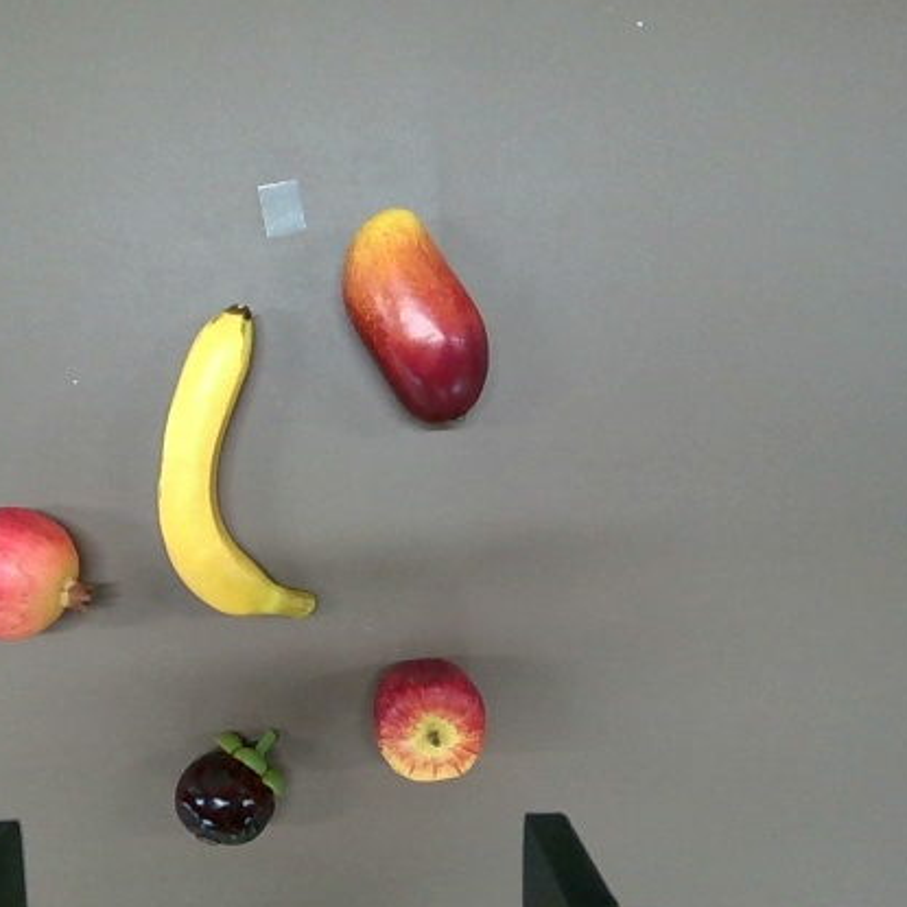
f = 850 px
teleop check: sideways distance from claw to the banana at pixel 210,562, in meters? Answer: left 0.062 meters
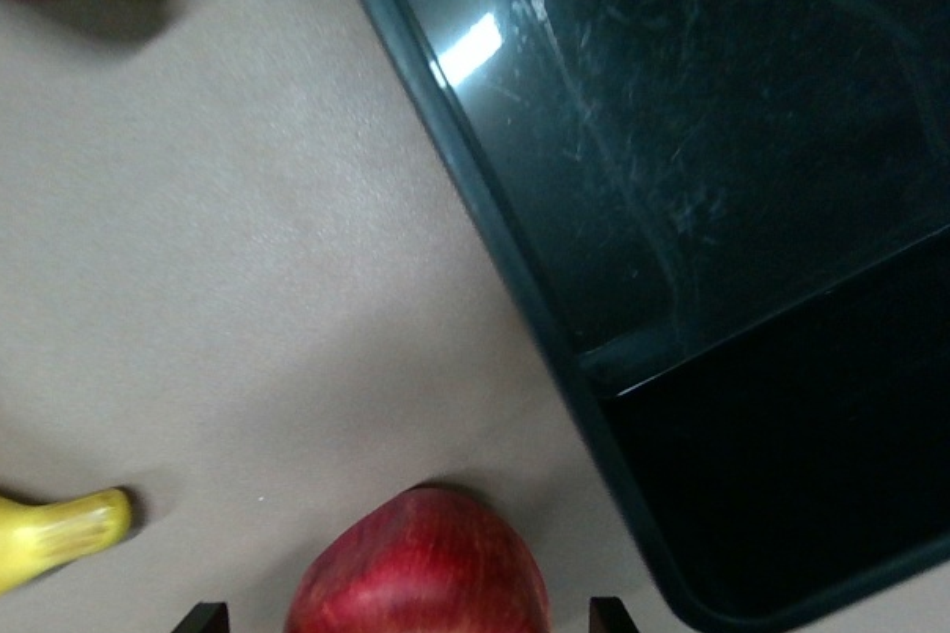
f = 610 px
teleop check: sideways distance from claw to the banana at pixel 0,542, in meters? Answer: left 0.117 meters
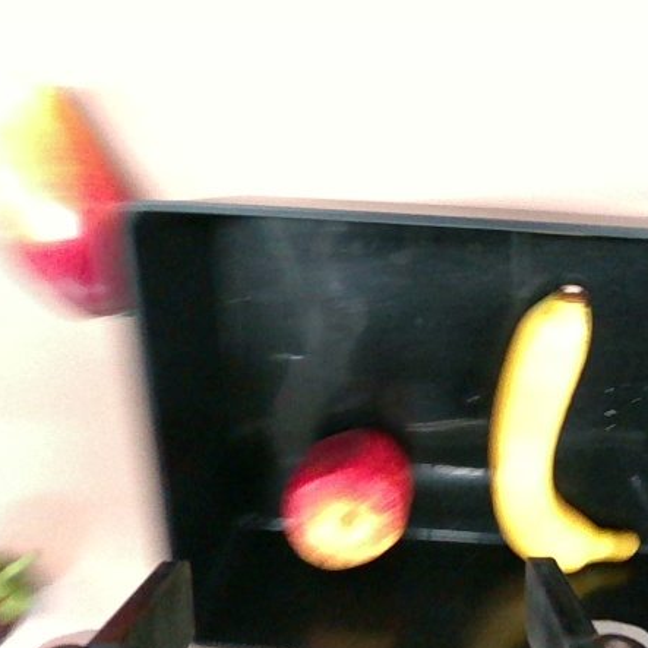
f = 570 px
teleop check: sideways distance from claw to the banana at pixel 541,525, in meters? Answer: right 0.098 meters
